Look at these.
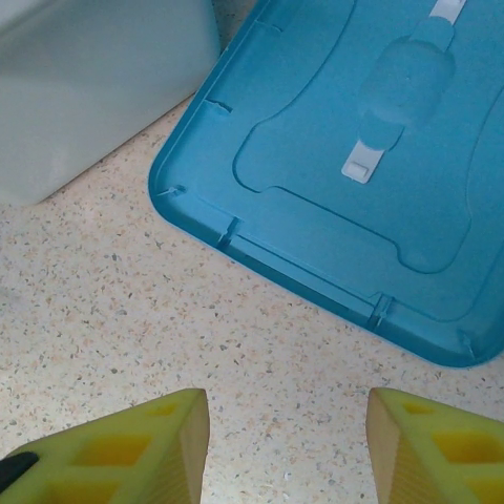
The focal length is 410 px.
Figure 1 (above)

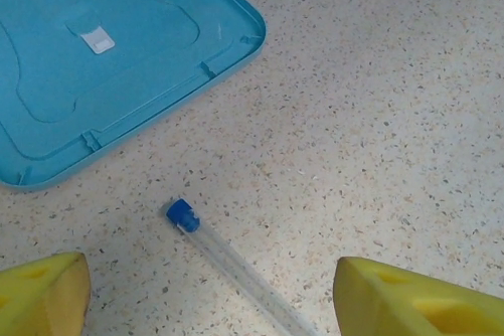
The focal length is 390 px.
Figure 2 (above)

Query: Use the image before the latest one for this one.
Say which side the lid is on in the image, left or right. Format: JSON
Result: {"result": "right"}
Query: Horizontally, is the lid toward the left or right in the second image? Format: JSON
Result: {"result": "left"}
